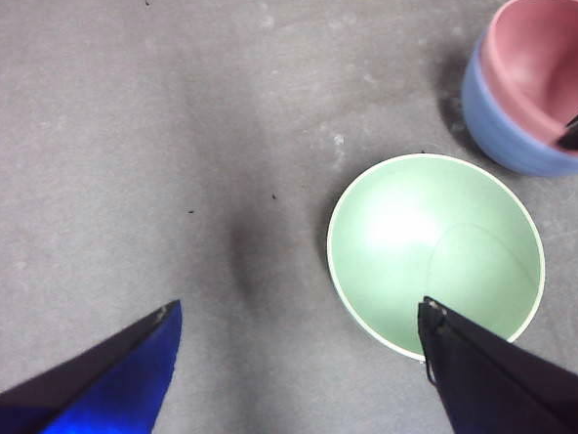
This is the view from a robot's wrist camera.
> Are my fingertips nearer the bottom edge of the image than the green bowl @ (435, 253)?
Yes.
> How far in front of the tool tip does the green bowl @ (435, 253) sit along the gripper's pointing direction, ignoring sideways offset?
The green bowl is 23.3 centimeters ahead.
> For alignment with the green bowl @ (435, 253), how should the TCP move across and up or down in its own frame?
Go 11.1 centimeters to the right and 8.2 centimeters down.
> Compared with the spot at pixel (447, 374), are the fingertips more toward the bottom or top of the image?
The fingertips are closer to the top edge than the spot at pixel (447, 374).
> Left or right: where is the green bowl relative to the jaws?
The answer is right.
